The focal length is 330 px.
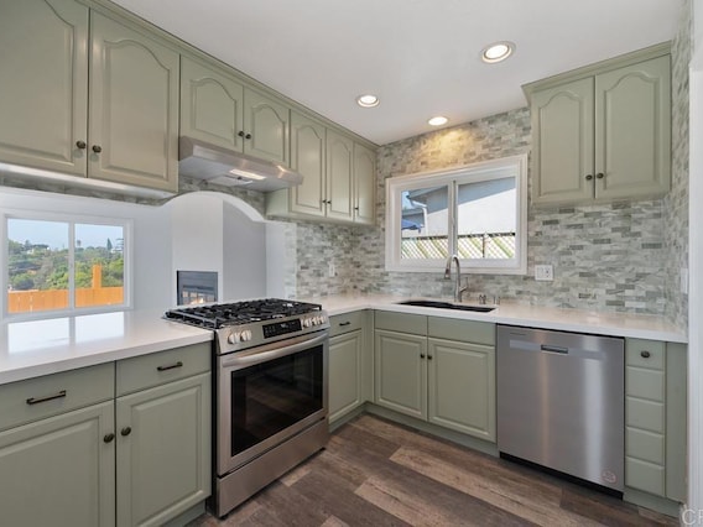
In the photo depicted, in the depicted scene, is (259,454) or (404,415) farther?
(404,415)

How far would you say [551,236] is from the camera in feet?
7.71

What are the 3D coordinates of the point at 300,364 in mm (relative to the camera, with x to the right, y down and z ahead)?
(-307, 611, 2026)

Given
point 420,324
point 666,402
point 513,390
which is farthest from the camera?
point 420,324

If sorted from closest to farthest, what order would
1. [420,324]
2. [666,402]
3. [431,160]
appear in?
[666,402]
[420,324]
[431,160]

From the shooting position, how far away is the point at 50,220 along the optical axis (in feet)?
15.0

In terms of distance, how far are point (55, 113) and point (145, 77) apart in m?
0.44

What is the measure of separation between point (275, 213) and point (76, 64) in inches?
52.5

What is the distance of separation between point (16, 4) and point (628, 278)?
3.32m

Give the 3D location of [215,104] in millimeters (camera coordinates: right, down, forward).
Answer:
(-781, -920, 1956)

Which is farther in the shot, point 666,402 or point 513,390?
point 513,390

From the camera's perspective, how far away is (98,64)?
1535mm

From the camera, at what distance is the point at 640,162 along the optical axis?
1.77m

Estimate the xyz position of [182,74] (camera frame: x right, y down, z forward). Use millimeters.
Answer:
(-901, -1010, 1815)

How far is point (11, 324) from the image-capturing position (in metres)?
1.78

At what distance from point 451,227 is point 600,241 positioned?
109 centimetres

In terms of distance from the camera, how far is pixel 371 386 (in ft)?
8.54

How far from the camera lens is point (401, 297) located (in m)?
3.04

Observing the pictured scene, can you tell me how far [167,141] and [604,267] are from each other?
2.72 m

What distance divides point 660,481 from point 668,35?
2.20 meters

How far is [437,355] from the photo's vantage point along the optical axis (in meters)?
2.26

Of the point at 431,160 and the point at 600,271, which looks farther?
the point at 431,160

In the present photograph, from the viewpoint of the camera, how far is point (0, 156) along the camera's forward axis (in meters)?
1.32
